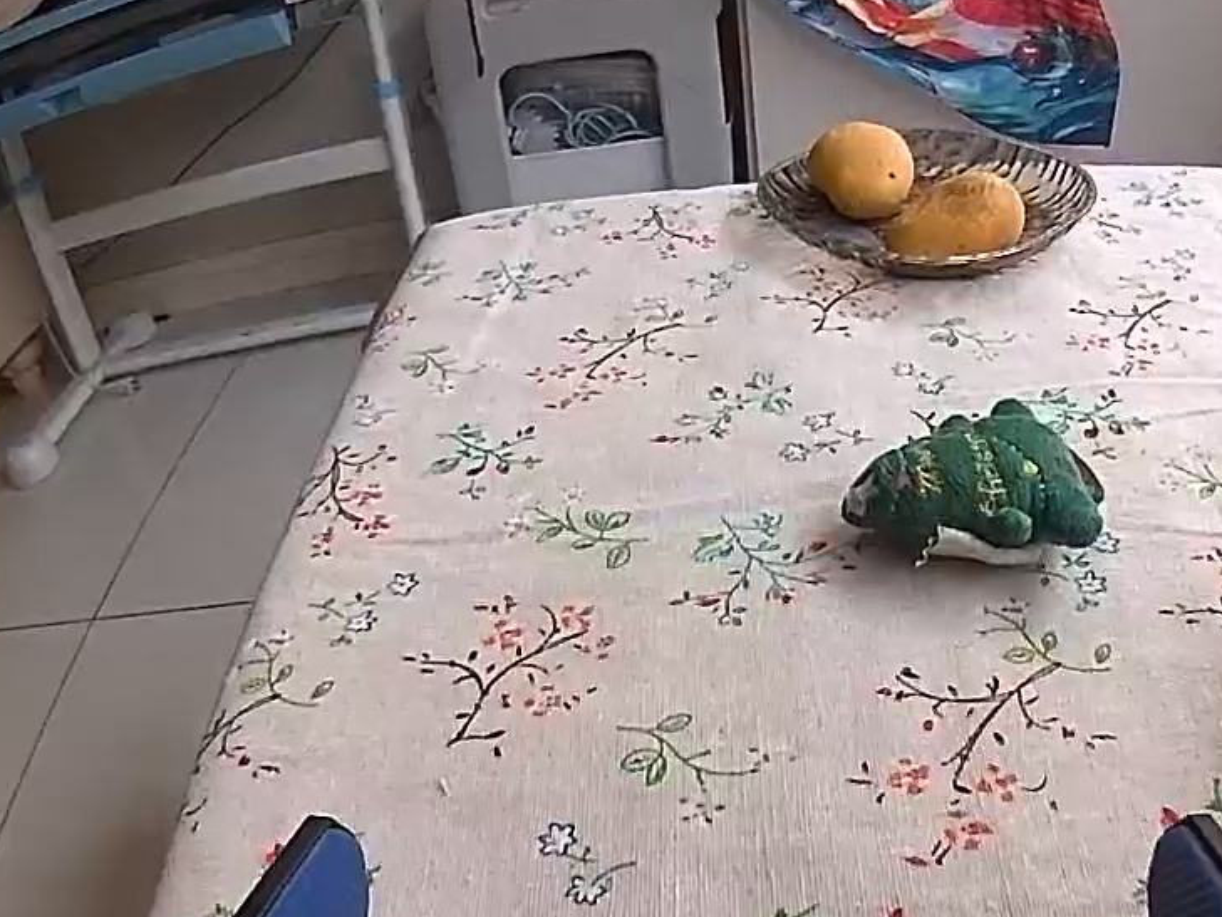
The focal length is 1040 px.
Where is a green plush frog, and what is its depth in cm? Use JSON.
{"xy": [978, 505], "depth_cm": 26.5}
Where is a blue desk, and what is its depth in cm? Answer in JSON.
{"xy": [156, 27], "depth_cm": 85.9}
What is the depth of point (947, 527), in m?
0.27
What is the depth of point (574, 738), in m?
0.24
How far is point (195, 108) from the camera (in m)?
1.26
